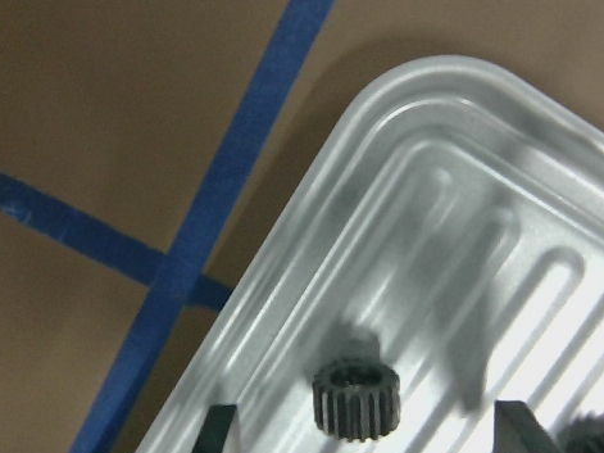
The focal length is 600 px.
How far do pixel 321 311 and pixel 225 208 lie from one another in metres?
0.037

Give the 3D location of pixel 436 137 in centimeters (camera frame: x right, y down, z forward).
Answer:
(3.4, -2.2, 14.9)

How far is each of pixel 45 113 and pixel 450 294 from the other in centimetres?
11.3

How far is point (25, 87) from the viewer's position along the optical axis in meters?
0.151

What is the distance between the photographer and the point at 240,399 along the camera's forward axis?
0.161m

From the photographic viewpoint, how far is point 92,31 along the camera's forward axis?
148 mm

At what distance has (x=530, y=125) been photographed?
143 millimetres

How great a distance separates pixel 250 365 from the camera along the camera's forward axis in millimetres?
160

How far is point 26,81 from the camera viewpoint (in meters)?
0.151

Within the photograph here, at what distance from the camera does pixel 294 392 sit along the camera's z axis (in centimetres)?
16.1

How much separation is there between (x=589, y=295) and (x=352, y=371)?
0.215 feet

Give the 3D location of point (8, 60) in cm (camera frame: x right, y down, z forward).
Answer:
(-7.3, -4.1, 15.0)

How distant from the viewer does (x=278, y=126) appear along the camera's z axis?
15.1 centimetres

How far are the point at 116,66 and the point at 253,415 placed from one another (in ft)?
0.320

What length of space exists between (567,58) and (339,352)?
95mm

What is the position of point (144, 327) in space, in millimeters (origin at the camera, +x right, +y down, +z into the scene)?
(-42, 27, 160)

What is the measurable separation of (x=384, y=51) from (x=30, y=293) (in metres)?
0.111

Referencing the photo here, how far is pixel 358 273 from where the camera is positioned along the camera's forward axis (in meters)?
0.155
